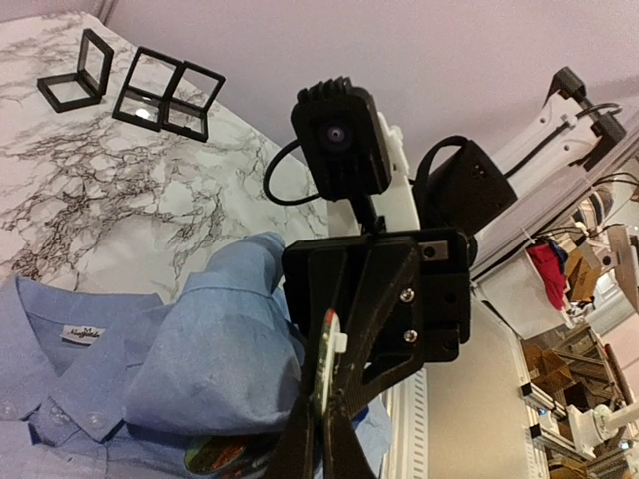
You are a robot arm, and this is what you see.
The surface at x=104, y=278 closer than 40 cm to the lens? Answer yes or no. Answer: yes
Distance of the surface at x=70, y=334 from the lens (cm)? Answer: About 19.6 cm from the camera.
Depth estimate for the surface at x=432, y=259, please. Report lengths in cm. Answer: 16.4 cm from the camera.
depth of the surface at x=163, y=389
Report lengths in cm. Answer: Approximately 12.4 cm.
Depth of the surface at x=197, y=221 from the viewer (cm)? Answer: I'd say 35.8 cm.
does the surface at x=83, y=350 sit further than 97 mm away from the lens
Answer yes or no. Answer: yes
